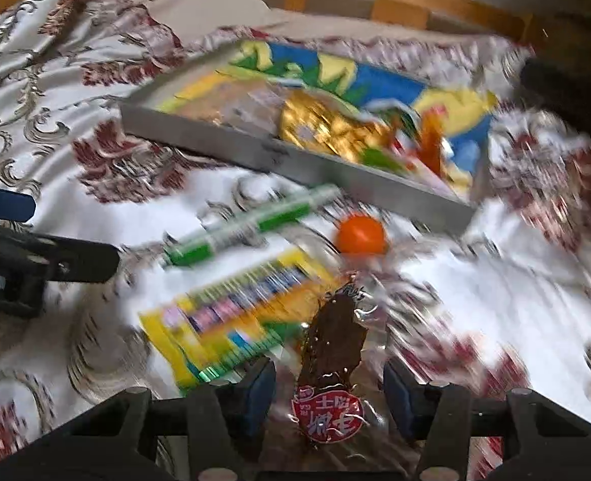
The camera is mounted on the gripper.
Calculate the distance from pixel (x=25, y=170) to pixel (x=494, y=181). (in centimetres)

44.7

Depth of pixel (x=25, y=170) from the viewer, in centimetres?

28.8

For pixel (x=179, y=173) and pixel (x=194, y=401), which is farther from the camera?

pixel (x=179, y=173)

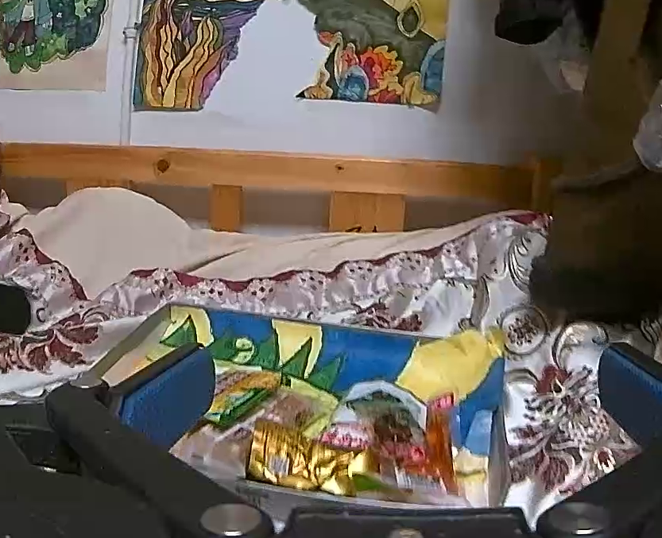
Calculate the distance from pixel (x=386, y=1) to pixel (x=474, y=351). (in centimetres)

63.2

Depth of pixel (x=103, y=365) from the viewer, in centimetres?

52.5

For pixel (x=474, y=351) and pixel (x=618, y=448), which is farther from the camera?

pixel (x=474, y=351)

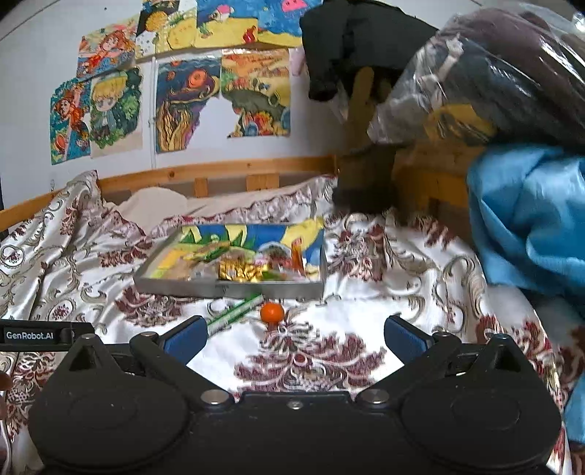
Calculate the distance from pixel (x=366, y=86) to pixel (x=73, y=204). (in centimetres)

89.0

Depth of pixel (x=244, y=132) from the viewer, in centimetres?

95.1

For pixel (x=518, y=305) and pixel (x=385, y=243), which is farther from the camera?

pixel (x=385, y=243)

